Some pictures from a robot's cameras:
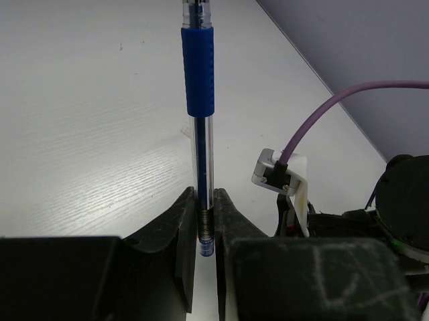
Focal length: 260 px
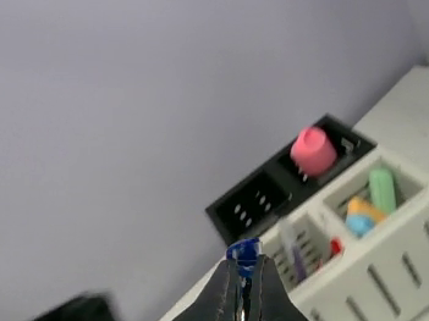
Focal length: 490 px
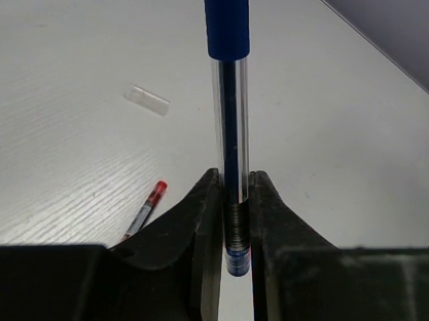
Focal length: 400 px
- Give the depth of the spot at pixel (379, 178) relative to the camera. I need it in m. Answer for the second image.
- 0.453 m
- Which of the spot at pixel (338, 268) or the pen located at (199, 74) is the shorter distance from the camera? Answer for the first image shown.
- the spot at pixel (338, 268)
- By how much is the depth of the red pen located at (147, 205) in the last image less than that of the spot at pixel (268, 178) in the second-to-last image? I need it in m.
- 0.208 m
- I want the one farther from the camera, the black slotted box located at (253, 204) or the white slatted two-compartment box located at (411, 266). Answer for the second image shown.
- the black slotted box
